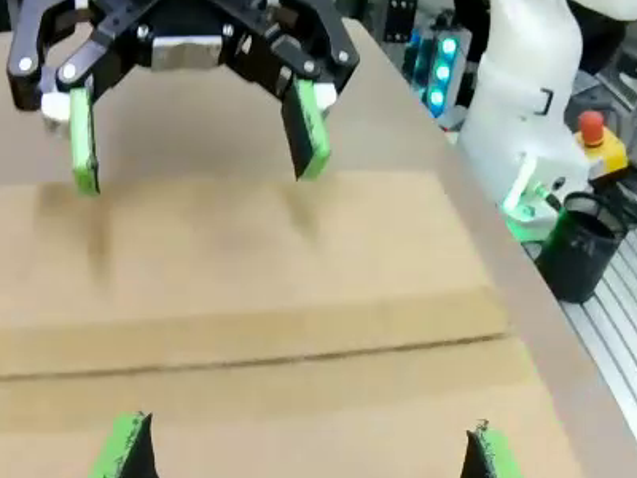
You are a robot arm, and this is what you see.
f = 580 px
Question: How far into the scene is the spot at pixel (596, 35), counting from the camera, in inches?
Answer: 79 inches

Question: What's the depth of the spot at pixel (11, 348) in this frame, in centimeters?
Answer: 19 centimeters

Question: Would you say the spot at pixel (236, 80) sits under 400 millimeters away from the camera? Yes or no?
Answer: no

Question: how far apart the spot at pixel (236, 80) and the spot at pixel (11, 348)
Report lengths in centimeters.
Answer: 46 centimeters

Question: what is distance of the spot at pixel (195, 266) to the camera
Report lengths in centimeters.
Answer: 24 centimeters

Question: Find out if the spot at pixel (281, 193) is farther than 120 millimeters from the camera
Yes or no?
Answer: yes

